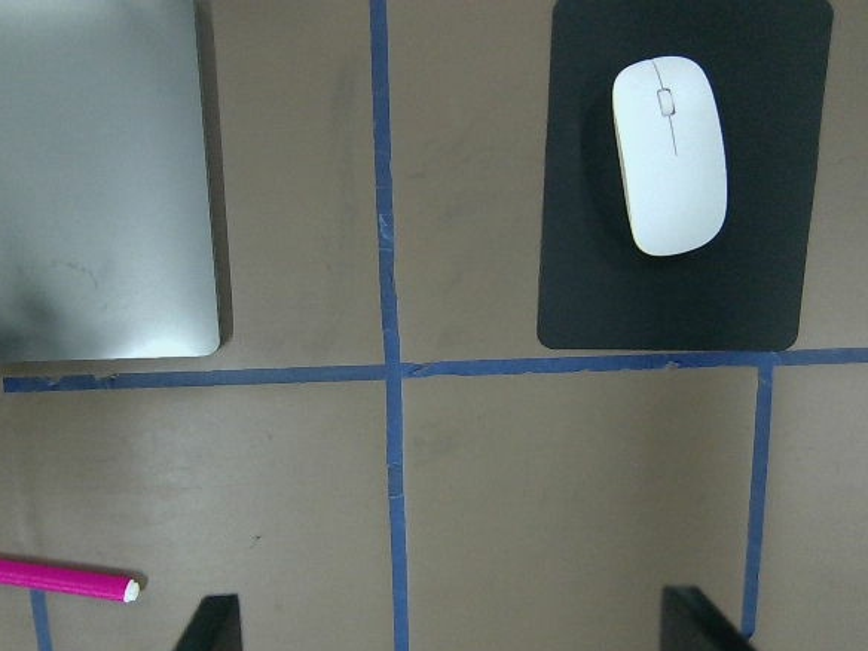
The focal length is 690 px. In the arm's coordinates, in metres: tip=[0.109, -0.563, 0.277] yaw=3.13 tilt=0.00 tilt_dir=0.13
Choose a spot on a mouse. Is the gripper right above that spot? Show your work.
Mouse: pixel (668, 130)
Spot straight below the gripper: (417, 397)
Offset right in the image: about 0.143 m
Offset up in the image: about 0.157 m
Image right, in the arm's axes = (cos(yaw), sin(yaw)) = (cos(3.13), sin(3.13)) = (-1.000, 0.012)
Image up, in the arm's axes = (-sin(yaw), cos(yaw)) = (-0.012, -1.000)
Move = offset right * image right + offset up * image up = 0.143 * (-1.000, 0.012) + 0.157 * (-0.012, -1.000) = (-0.145, -0.155) m
Target = tip + move = (0.109, -0.563) + (-0.145, -0.155) = (-0.036, -0.718) m
Distance to move = sqrt((-0.145)^2 + (-0.155)^2) = 0.212 m
Lined up (within 0.02 m)? 0.212 >= 0.02, so no
